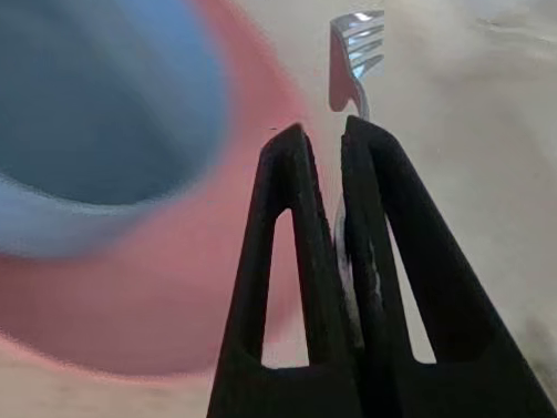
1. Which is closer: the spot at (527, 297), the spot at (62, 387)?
the spot at (62, 387)
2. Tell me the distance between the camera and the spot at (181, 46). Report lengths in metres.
0.257 m
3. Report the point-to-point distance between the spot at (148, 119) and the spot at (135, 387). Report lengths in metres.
0.098 m
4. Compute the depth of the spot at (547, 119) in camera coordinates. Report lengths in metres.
0.587 m
